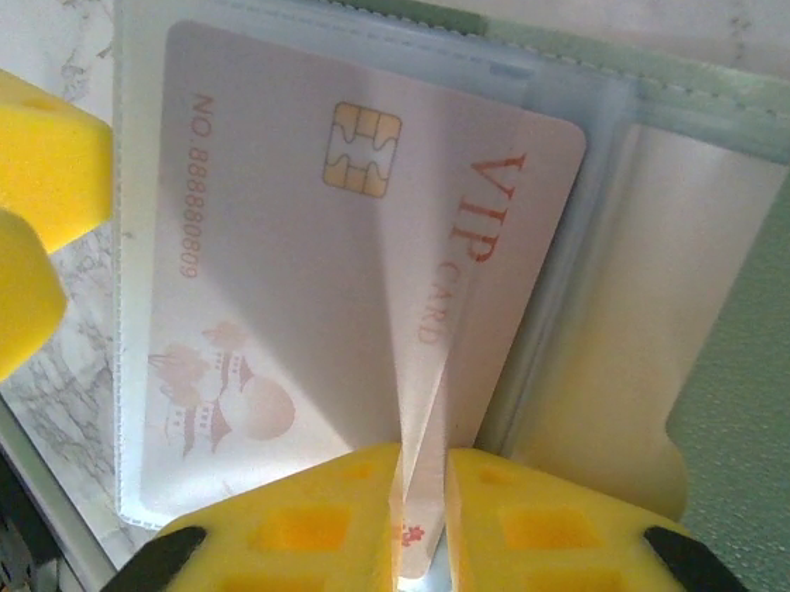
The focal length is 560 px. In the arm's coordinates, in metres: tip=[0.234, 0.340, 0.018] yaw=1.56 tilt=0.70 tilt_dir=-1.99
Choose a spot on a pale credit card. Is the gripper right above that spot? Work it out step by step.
Pale credit card: pixel (358, 218)
Where the gripper would land: (428, 472)
Error right in the image ≈ -0.006 m
Error up in the image ≈ 0.043 m
Image right, in the arm's axes = (cos(yaw), sin(yaw)) = (cos(1.56), sin(1.56)) = (0.011, 1.000)
Image up, in the arm's axes = (-sin(yaw), cos(yaw)) = (-1.000, 0.011)
Move = error right * image right + error up * image up = -0.006 * (0.011, 1.000) + 0.043 * (-1.000, 0.011) = (-0.043, -0.006) m
Target = tip + move = (0.234, 0.340) + (-0.043, -0.006) = (0.191, 0.334) m
Distance to move = sqrt((-0.043)^2 + (-0.006)^2) = 0.043 m
Lined up (within 0.02 m)? 0.043 >= 0.02, so no
